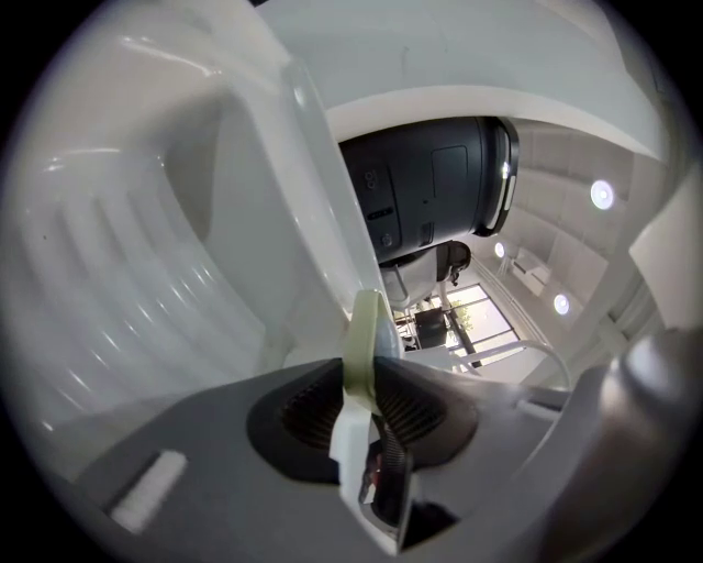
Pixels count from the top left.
the spot at x=299, y=337 vs the spot at x=428, y=225 nearer: The spot at x=299, y=337
the spot at x=464, y=323 vs the spot at x=423, y=156 nearer: The spot at x=423, y=156
the spot at x=265, y=385 vs the spot at x=478, y=185 nearer: The spot at x=265, y=385
the spot at x=376, y=185 z-depth: 44.0 cm
true distance the spot at x=265, y=385 to the spot at x=478, y=185: 69.6 cm
estimated 3D distance, the spot at x=376, y=185 to the spot at x=423, y=156: 15.9 cm
